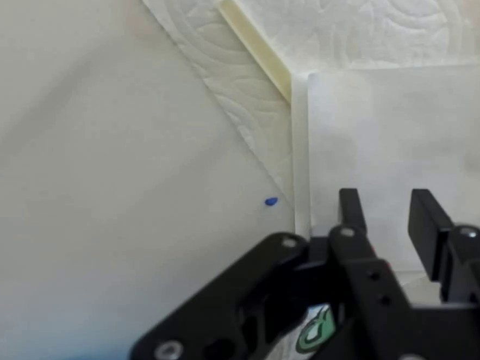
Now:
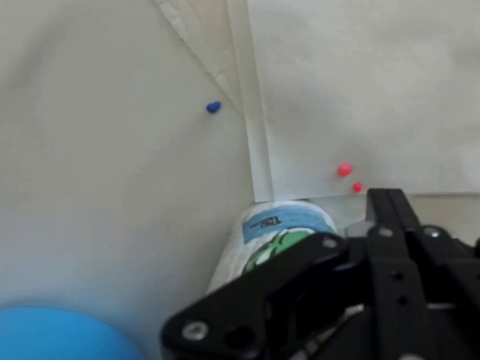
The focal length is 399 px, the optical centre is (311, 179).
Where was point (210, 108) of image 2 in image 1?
[268, 202]
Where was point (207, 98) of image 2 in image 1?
[266, 194]
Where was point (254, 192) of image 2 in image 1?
hidden
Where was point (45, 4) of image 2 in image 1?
[147, 124]
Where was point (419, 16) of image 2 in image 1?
[441, 138]
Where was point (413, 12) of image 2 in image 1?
[437, 135]
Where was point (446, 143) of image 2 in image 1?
hidden
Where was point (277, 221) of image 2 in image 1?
hidden
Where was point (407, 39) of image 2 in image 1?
[431, 154]
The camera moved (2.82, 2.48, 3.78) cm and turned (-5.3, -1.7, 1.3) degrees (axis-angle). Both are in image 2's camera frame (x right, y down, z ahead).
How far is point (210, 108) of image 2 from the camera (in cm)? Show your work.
In image 1: (268, 202)
Lens distortion: small
Corrected for the turn = (268, 202) rotated by (5.3, 1.7, -1.3) degrees = (280, 166)
Shift in x = 280 - 210 = 70 px
Pixels from centre = 280 - 311 = -31 px
Depth = (focal length * move right - pixels from centre * move ahead) / shift = (399 * 2.82 - (-31) * 3.78) / 70 = (1125.18 - (-117.18)) / 70 = 1242.36 / 70 = 17.7 cm
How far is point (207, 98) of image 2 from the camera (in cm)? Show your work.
In image 1: (266, 194)
Lens distortion: small
Corrected for the turn = (266, 194) rotated by (5.3, 1.7, -1.3) degrees = (278, 158)
Shift in x = 278 - 207 = 71 px
Pixels from centre = 278 - 311 = -33 px
Depth = (focal length * move right - pixels from centre * move ahead) / shift = (399 * 2.82 - (-33) * 3.78) / 71 = (1125.18 - (-124.74)) / 71 = 1249.92 / 71 = 17.6 cm
